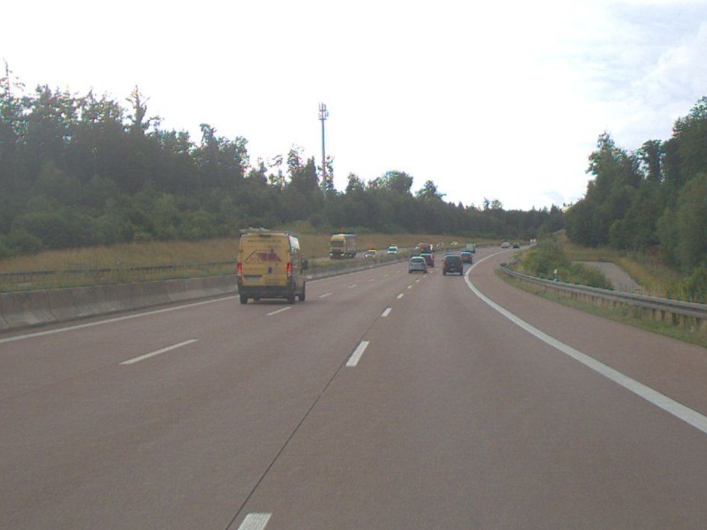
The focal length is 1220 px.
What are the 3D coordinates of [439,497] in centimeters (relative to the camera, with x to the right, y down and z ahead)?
(57, 148, 815)

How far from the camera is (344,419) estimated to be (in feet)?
40.3

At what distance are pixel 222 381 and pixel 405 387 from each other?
8.46 feet

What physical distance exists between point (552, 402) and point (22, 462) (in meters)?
6.36

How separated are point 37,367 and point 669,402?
969 centimetres

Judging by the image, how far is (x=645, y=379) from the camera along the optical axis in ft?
54.7

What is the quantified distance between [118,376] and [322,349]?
6.14 metres

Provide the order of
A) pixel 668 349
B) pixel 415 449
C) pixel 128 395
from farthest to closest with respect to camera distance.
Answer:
1. pixel 668 349
2. pixel 128 395
3. pixel 415 449

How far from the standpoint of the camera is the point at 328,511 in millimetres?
7686

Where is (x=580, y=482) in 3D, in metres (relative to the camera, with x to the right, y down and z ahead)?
(1.64, 1.49, 8.72)

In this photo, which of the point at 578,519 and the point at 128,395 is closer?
the point at 578,519

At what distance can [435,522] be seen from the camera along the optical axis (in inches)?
291

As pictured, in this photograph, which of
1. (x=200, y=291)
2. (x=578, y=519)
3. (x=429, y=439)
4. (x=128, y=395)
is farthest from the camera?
(x=200, y=291)

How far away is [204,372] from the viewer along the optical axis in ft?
58.1

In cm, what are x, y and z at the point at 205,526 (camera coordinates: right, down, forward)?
(-87, 148, 731)

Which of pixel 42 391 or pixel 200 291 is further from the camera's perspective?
pixel 200 291

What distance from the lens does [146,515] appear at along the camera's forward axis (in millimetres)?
7632

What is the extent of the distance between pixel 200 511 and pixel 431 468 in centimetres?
221

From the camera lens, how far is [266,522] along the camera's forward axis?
7.39m

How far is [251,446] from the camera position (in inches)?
414

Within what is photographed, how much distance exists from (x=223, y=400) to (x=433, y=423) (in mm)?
3046

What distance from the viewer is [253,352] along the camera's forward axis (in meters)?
21.5
